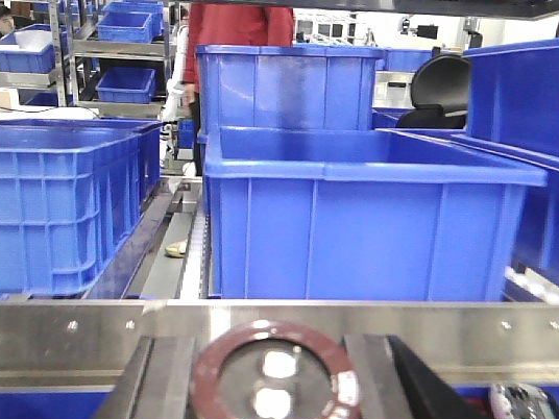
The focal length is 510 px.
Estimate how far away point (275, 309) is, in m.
0.533
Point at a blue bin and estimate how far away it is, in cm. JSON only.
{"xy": [424, 211], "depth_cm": 54.7}
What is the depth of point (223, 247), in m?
0.548
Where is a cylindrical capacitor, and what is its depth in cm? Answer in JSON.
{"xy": [273, 390], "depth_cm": 9.0}
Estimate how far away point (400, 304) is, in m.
0.543
